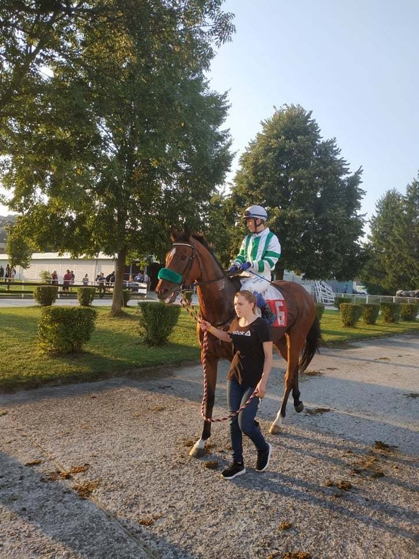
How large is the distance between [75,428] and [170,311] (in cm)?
564

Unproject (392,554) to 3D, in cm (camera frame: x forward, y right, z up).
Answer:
(268, 129, -193)

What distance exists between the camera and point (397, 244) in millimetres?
50875

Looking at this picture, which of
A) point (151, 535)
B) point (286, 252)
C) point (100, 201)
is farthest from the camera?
point (286, 252)

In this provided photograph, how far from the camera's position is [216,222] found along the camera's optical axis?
16.6m

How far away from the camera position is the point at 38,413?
5309 millimetres

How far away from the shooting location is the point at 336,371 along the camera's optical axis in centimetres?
914

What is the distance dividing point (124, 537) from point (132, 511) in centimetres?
33

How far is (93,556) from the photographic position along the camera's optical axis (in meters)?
2.51

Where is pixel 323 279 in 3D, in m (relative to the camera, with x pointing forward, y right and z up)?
(24.03, 7.21, -0.02)

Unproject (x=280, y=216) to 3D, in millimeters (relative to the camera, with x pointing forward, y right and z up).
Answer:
(21766, 4068, 3570)

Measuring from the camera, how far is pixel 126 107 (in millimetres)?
8695

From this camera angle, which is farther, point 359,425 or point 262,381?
point 359,425

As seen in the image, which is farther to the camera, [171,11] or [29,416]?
[171,11]

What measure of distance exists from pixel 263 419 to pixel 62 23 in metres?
9.65

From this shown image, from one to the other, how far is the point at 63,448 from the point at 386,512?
10.7 ft

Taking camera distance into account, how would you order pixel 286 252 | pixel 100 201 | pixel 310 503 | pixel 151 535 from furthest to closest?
1. pixel 286 252
2. pixel 100 201
3. pixel 310 503
4. pixel 151 535

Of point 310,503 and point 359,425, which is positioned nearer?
point 310,503

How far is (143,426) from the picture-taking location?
495 cm

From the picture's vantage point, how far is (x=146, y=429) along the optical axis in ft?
15.9

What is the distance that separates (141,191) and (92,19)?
660 centimetres

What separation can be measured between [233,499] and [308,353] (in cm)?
364

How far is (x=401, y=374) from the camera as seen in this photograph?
29.8 ft
